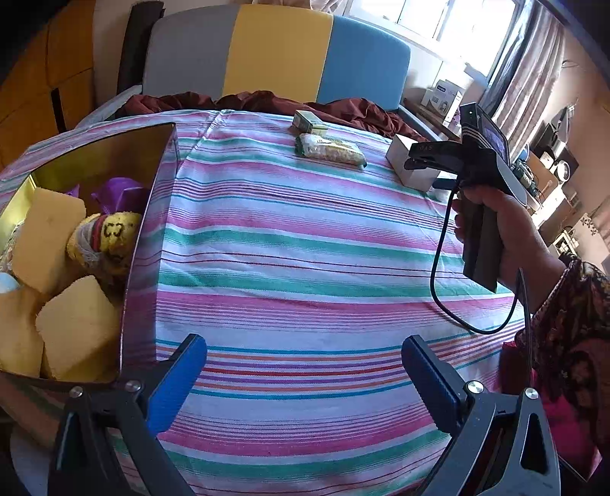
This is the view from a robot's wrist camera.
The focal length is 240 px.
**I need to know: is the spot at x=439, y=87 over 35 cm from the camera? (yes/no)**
Yes

